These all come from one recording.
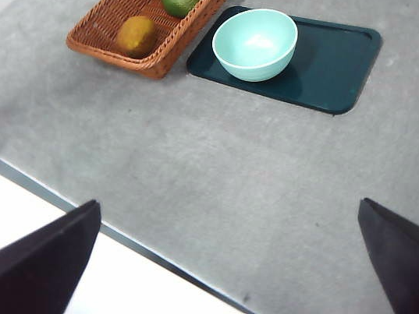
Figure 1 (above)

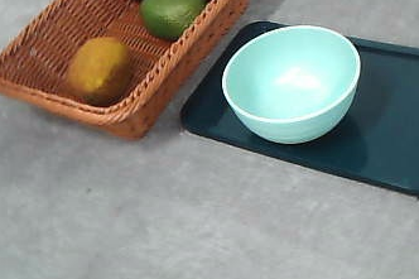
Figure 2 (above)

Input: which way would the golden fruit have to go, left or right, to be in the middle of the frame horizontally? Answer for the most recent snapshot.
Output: Right.
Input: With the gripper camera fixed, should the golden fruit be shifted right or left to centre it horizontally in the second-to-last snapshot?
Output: Right.
